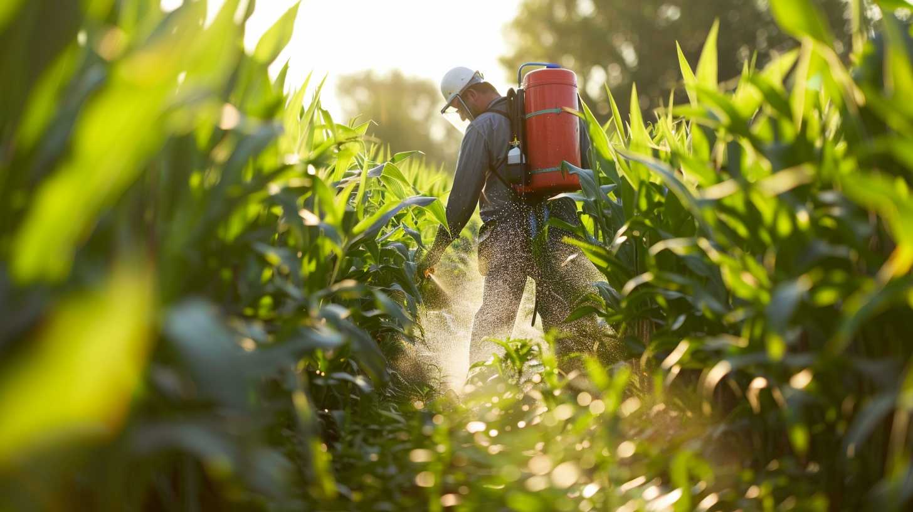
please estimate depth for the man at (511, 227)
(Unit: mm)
The depth is 4666 millimetres.
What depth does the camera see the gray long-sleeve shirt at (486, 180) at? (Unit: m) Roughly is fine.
Roughly 4.71 metres.
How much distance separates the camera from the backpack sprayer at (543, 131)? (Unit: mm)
Roughly 4612 millimetres.
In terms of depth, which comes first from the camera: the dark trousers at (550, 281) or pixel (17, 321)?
Pixel (17, 321) sits closer.
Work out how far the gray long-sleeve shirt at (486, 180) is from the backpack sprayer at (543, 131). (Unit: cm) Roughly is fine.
Close to 38 centimetres.
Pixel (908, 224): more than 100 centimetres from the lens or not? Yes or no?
Yes
